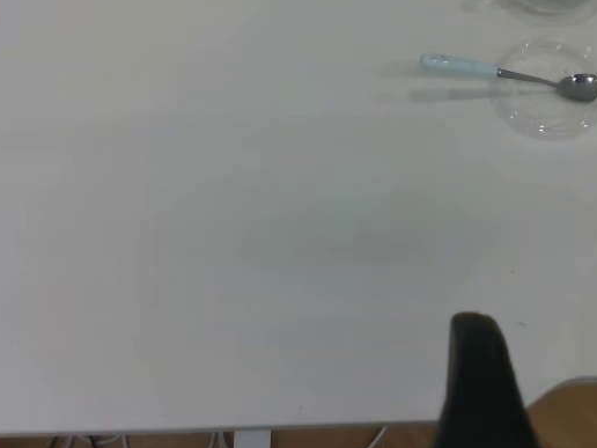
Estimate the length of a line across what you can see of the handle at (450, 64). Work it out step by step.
Real size ≈ 6.0 cm
Endpoints: (420, 59), (496, 72)
Apparent size = √((496 − 420)² + (72 − 59)²) = 77 px
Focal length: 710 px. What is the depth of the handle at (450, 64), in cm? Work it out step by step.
Depth = focal length × real size / apparent size = 710 × 6.0 / 77 = 55.3 cm
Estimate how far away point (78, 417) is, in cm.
45.2
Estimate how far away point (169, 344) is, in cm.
47.1
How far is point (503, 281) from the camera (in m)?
0.485
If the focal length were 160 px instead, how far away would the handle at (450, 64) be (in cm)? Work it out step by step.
Depth = focal length × real size / apparent size = 160 × 6.0 / 77 = 12.5 cm
